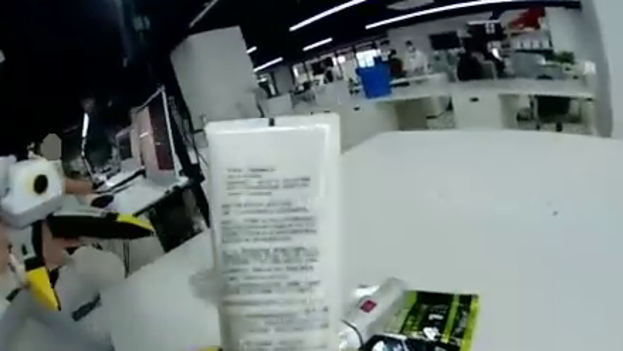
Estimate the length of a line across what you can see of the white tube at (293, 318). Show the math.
Real size ≈ 4.1 cm
Edges: (220, 323), (338, 316)
Size in the image = √((338 − 220)² + (323 − 316)²) = 118 px
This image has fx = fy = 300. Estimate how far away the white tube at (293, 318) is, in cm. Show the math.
Depth = focal length × real size / size in the image = 300 × 4.1 / 118 = 10.4 cm
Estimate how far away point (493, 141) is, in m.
0.711
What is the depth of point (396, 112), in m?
2.699
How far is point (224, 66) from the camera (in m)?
4.116
